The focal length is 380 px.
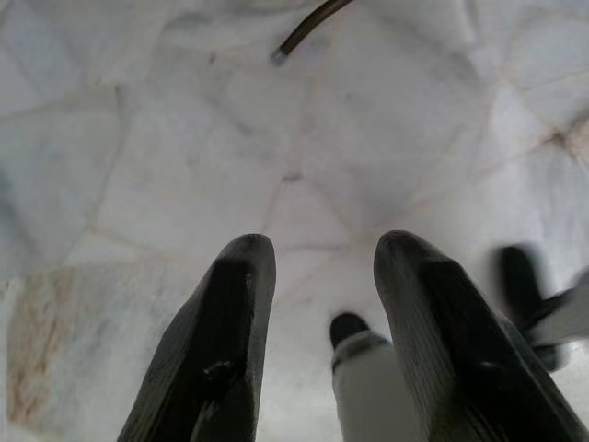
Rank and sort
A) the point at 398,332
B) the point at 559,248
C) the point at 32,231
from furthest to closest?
the point at 32,231
the point at 559,248
the point at 398,332

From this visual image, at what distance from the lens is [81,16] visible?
0.824m

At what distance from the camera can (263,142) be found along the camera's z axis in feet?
2.232

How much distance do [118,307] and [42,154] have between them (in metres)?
0.401

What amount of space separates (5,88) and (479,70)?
3.261ft

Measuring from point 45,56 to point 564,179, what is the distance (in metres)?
1.079

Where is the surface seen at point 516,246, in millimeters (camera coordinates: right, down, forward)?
(368, 37, 621)

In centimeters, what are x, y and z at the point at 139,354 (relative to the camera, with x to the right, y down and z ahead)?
(-28.2, 23.1, 66.0)

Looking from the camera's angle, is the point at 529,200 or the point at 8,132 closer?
the point at 529,200

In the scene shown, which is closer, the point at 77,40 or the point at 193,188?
the point at 193,188

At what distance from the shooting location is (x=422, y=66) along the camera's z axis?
0.668 meters

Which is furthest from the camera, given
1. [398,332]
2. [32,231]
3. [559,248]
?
[32,231]

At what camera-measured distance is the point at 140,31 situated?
0.804m

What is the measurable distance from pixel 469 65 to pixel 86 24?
0.812 meters

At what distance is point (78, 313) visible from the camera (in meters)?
0.679

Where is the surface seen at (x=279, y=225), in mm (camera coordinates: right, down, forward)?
(-32, 2, 661)

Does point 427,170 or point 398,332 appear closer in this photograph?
point 398,332

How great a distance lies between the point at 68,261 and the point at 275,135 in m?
0.456

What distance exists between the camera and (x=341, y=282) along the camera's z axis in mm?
640

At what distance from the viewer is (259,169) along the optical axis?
675 mm

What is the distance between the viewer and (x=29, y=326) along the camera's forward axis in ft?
2.250

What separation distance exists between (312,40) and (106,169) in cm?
48.1

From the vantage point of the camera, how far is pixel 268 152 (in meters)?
0.677
